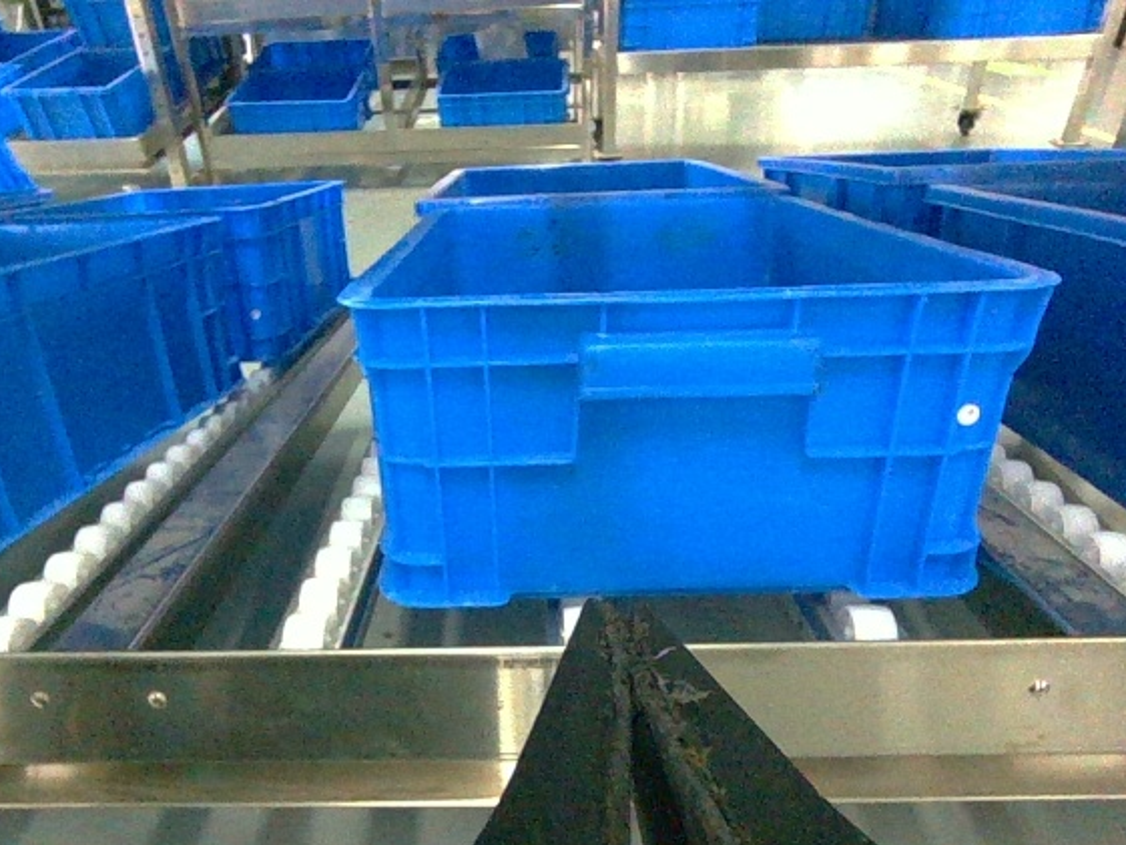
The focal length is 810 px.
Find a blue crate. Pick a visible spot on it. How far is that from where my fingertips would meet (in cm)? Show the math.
Where the fingertips would meet: at (575, 678), depth ~ 10.1 cm
Blue crate: at (623, 382), depth ~ 35.1 cm
Ahead = object depth - fingertip depth = 35.1 - 10.1 = 25.0 cm
Right of the fingertips ~ 4.3 cm
Down from the fingertips ~ -7.3 cm
Straight-line distance = sqrt(ahead**2 + right**2 + down**2) = sqrt(25.0**2 + 4.3**2 + (-7.3)**2) = 26.4 cm
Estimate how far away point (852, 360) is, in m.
0.36
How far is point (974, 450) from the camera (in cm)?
38.0
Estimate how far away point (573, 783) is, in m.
0.07
